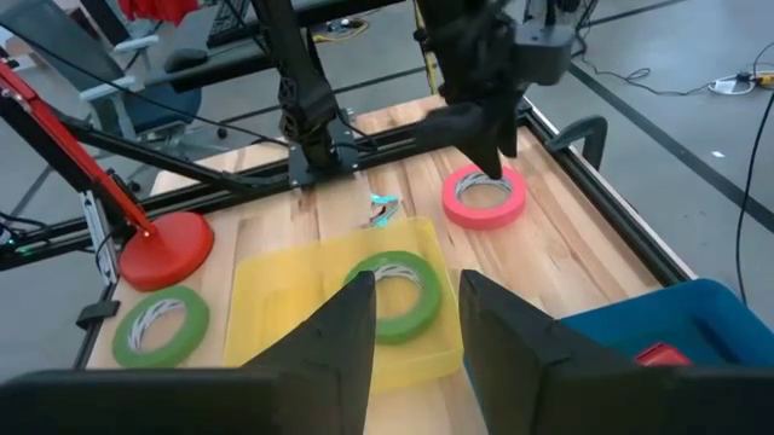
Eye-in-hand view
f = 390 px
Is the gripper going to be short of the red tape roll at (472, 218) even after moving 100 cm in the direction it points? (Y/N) N
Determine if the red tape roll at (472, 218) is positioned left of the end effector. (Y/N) N
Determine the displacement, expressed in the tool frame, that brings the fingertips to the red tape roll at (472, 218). right: 11.0 cm; down: 13.1 cm; forward: 41.0 cm
